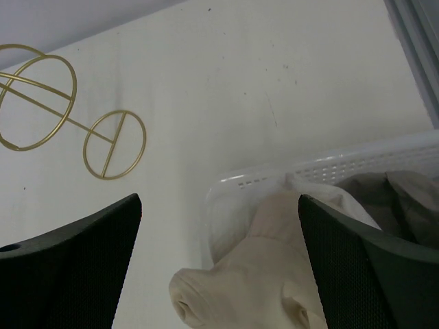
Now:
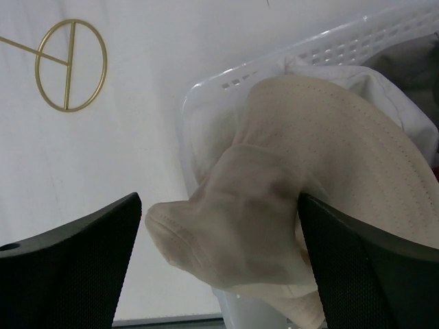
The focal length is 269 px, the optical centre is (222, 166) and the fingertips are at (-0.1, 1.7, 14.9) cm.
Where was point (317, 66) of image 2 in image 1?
[308, 182]
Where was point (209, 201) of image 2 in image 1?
[228, 273]
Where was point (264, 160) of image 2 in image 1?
[274, 249]
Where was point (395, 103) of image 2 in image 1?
[359, 217]
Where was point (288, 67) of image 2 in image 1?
[288, 179]
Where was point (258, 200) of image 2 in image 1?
[269, 279]
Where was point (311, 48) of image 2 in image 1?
[305, 168]
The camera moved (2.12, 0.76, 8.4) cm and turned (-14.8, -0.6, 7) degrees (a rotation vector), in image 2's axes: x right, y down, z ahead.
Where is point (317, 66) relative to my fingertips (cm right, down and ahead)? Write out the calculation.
In image 1: (308, 182)
Lens distortion: small
Without the rotation = (308, 182) rotated by (14.8, 0.6, -7) degrees = (310, 101)
Shift in y = 101 - 66 = 35 px
Pixels from centre = 101 - 166 = -65 px
Depth = (focal length * move down - pixels from centre * move ahead) / shift = (269 * 0.76 - (-65) * 8.4) / 35 = (204.44 - (-546)) / 35 = 750.44 / 35 = 21.4 cm
Right of the camera = (x - centre x) * depth / focal length = (317 - 222) * 21.4 / 269 = 7.6 cm
Down from the camera = (y - centre y) * depth / focal length = (66 - 166) * 21.4 / 269 = -8.0 cm
Offset = (right, down, depth) - fingertips = (7.6, -8.0, 21.4) - (-0.1, 1.7, 14.9) = (7.7, -9.7, 6.5) cm
Is that point where the fingertips would close? no
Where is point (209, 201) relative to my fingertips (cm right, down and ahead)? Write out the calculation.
In image 1: (228, 273)
Lens distortion: small
Without the rotation = (228, 273) rotated by (14.8, 0.6, -7) degrees = (238, 197)
Shift in x = 238 - 209 = 29 px
Pixels from centre = 238 - 222 = 16 px
Depth = (focal length * move right - pixels from centre * move ahead) / shift = (269 * 2.12 - 16 * 8.4) / 29 = (570.28 - 134.4) / 29 = 435.88 / 29 = 15.0 cm
Right of the camera = (x - centre x) * depth / focal length = (209 - 222) * 15.0 / 269 = -0.7 cm
Down from the camera = (y - centre y) * depth / focal length = (201 - 166) * 15.0 / 269 = 2.0 cm
Offset = (right, down, depth) - fingertips = (-0.7, 2.0, 15.0) - (-0.1, 1.7, 14.9) = (-0.6, 0.3, 0.1) cm
Is that point where the fingertips would close? yes
